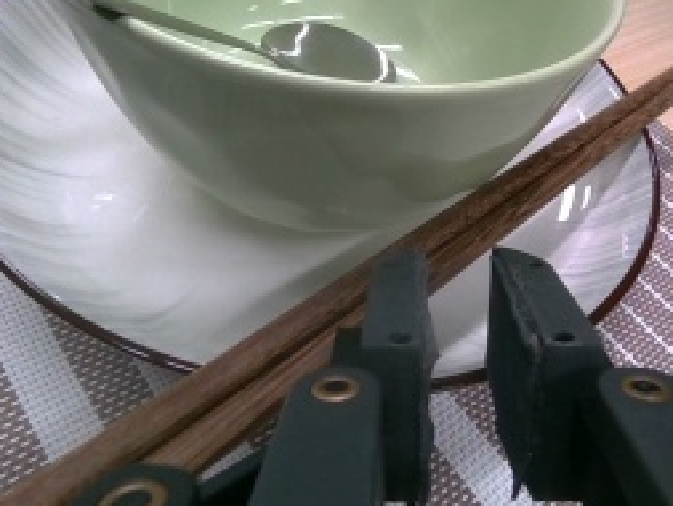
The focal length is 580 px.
For the spot at pixel (x=312, y=30) and the saucer @ (x=35, y=193), whose distance to the camera is larger? Answer in a sentence.
Answer:
In this photo, of the spot at pixel (x=312, y=30) and the saucer @ (x=35, y=193), the more distant one is the spot at pixel (x=312, y=30).
What depth does the camera see the spot at pixel (x=269, y=1) at in inches? Answer in a sentence.
Answer:
The picture puts the spot at pixel (x=269, y=1) at a depth of 7.2 inches.
Need depth of the spot at pixel (x=482, y=502) from the camera. I need it in inches. Answer in a sentence.
Answer:
The distance between the camera and the spot at pixel (x=482, y=502) comes out to 4.9 inches.
